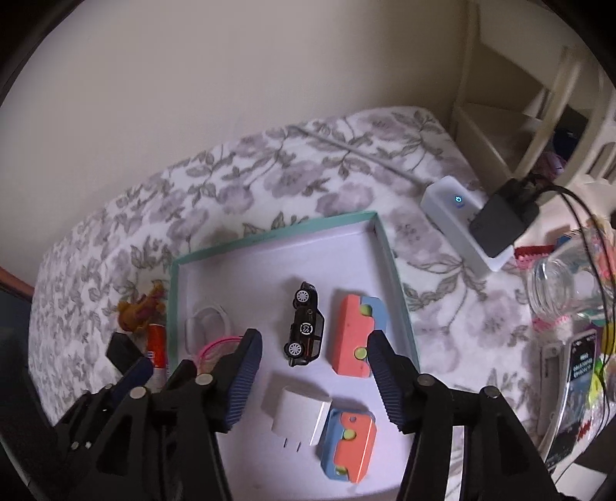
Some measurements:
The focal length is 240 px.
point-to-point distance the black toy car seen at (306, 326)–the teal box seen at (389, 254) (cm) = 9.7
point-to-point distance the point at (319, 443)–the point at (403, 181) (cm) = 30.3
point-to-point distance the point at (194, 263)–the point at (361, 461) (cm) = 26.9
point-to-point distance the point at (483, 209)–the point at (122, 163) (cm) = 59.8
